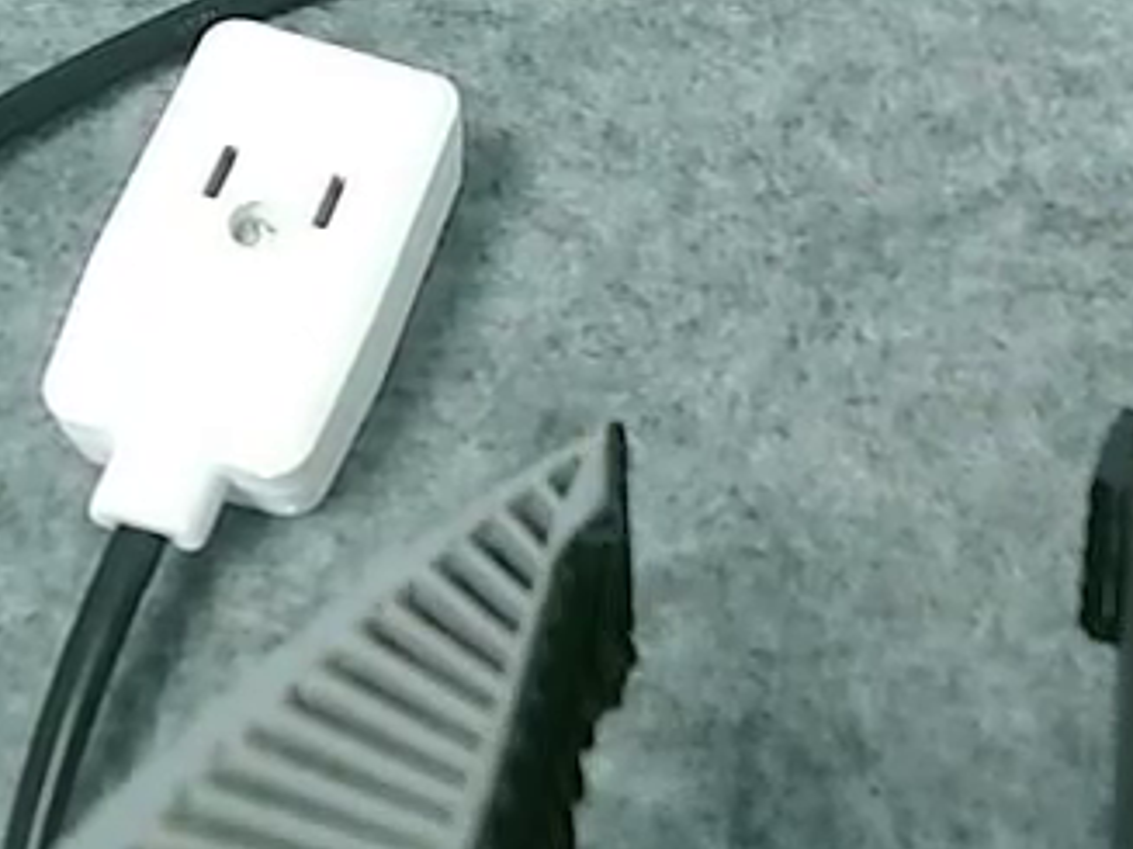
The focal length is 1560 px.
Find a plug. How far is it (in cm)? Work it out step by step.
Location: (261, 254)
Opposite edges: (152, 528), (344, 49)
Span in pixels = sqrt((344 - 152)^2 + (528 - 49)^2) = 516 px
True span ≈ 5.4 cm
Distance from the camera = focal length * true span / span in pixels = 1560 * 5.4 / 516 = 16.3 cm
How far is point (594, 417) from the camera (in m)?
0.178
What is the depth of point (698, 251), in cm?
19.1
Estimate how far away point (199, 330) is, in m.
0.156
